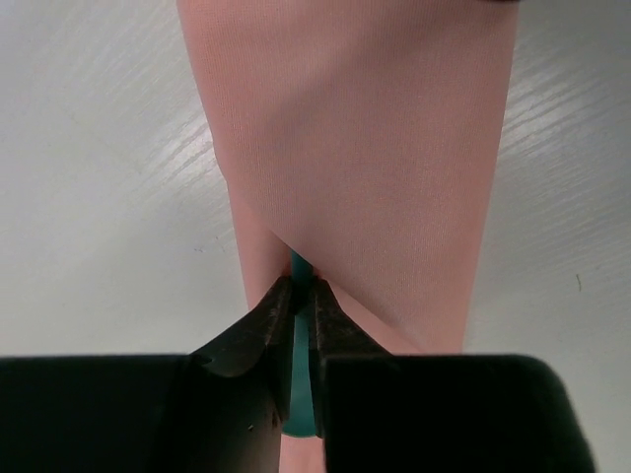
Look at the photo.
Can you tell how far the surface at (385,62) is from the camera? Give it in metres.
0.111 metres
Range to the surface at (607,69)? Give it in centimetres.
11.3 centimetres
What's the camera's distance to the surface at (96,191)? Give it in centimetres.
15.1 centimetres
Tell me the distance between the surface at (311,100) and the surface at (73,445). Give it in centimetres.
10.5 centimetres
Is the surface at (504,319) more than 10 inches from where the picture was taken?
No
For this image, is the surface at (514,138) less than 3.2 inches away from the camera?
No
